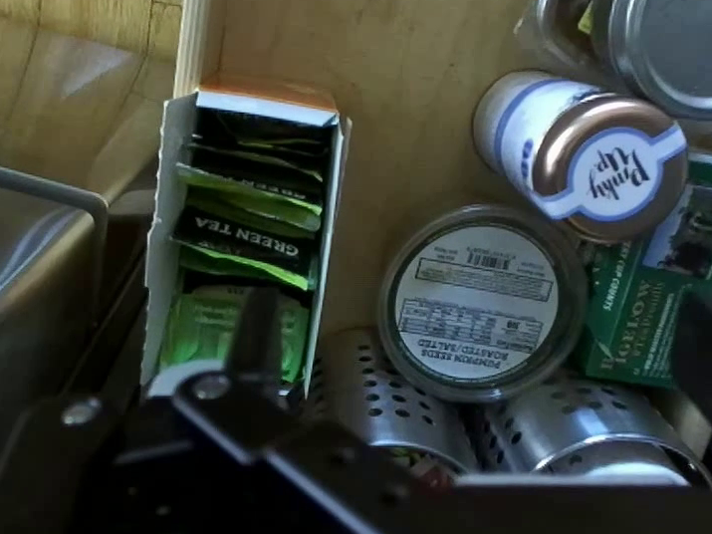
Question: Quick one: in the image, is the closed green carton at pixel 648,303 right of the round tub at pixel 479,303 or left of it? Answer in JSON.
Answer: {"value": "right"}

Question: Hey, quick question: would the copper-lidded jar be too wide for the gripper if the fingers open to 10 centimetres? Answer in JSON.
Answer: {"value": false}

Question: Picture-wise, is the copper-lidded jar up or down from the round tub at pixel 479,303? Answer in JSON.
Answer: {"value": "up"}

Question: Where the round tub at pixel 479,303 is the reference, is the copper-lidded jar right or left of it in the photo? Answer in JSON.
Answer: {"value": "right"}

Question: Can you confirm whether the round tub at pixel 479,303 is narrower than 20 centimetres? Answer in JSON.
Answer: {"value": true}

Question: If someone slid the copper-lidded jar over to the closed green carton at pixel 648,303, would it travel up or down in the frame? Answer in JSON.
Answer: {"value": "down"}

